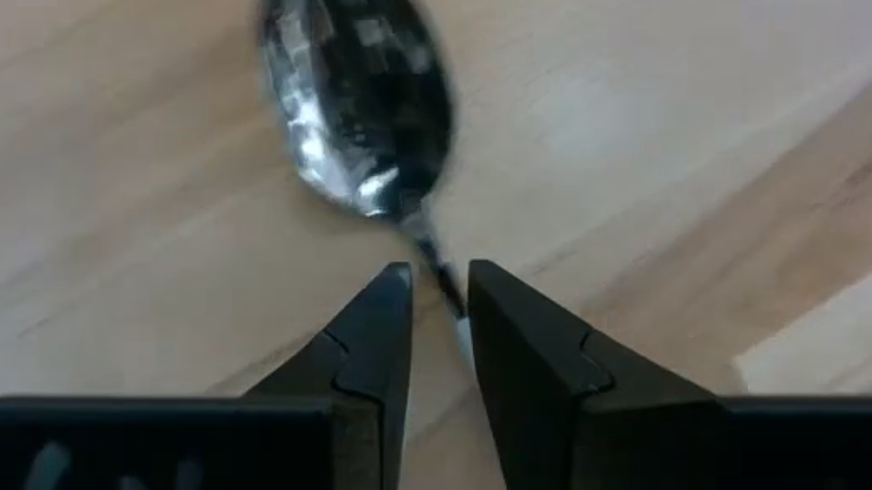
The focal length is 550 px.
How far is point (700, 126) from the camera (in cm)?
13.0
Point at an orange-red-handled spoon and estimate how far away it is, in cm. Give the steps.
Location: (359, 96)
Opposite edges: (300, 176), (454, 128)
Size in pixels = √((454 − 300)² + (176 − 128)²) = 161 px
Physical size ≈ 3.4 cm
Distance from the camera = focal length × physical size / size in pixels = 550 × 3.4 / 161 = 11.6 cm
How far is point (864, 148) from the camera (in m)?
0.14
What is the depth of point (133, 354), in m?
0.11
